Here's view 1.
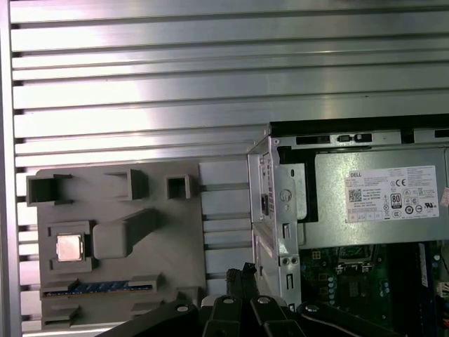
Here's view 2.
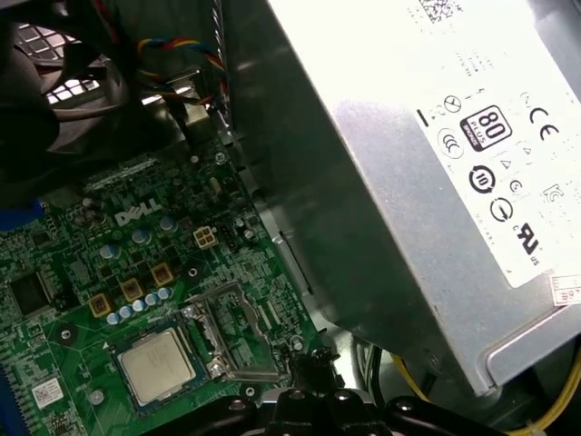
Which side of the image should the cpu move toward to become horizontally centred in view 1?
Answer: Right.
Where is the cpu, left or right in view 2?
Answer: Left.
